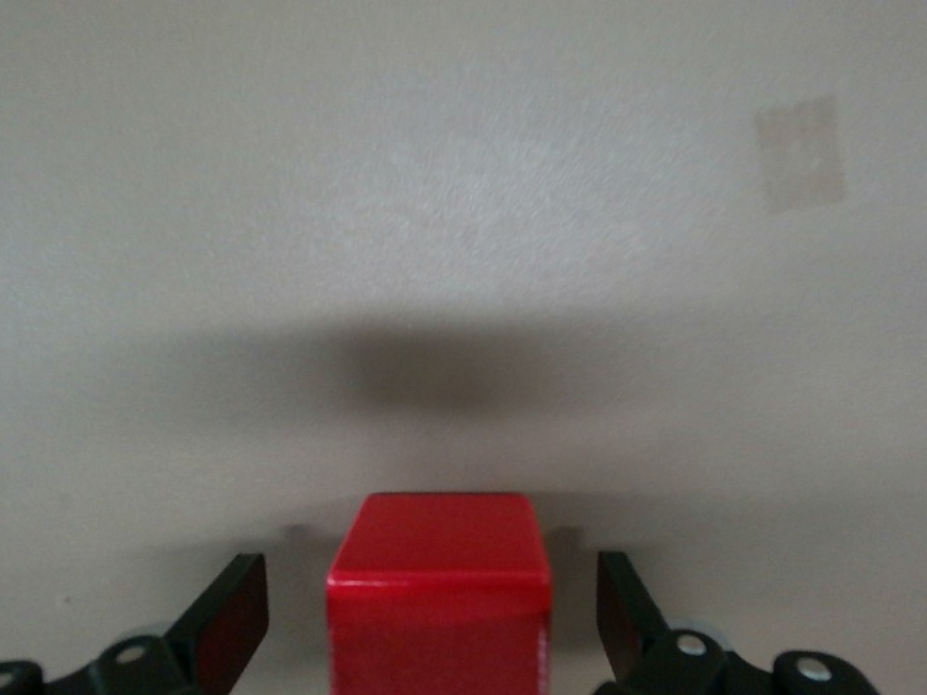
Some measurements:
Is the red block within a radius of 0.02m around the gripper fingertips? Answer yes or no. Answer: No
